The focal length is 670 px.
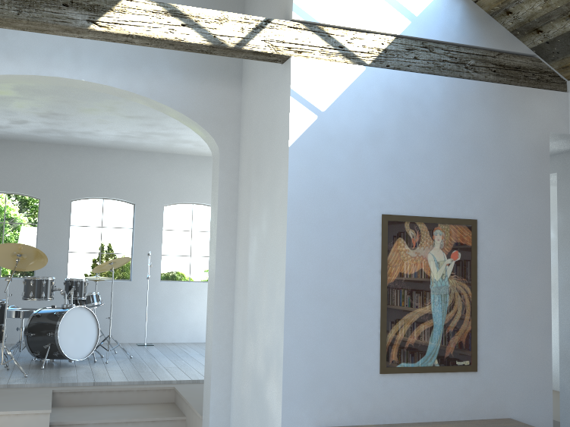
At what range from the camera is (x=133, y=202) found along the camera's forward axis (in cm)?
1033

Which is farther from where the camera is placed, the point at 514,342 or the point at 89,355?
the point at 89,355

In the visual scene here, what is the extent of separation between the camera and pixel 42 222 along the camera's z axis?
9888mm

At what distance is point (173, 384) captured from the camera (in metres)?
7.00

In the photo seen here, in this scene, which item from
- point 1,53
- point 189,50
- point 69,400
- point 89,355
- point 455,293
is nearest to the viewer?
point 189,50

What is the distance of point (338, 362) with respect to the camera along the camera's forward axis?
435 centimetres

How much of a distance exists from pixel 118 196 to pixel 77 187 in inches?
23.7

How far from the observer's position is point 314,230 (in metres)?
4.35

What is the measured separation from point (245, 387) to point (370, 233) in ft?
5.04

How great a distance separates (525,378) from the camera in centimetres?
479

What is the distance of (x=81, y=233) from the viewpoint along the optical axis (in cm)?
1016

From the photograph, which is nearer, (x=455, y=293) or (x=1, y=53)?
(x=455, y=293)

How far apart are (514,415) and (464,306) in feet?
2.77

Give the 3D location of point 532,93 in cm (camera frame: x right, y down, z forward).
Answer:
(183, -89, 498)

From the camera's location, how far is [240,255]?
5333 mm

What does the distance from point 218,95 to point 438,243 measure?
2180 millimetres

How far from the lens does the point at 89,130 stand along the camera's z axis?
887 centimetres

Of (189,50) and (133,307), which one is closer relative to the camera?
(189,50)

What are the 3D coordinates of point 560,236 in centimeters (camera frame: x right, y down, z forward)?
(239, 20, 586)

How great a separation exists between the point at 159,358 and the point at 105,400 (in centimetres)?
198

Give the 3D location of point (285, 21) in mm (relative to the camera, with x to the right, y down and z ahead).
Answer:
(0, -1264, 4404)

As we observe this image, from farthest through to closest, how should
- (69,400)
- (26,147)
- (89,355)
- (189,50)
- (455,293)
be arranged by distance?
(26,147) → (89,355) → (69,400) → (455,293) → (189,50)

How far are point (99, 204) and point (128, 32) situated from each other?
21.5 ft
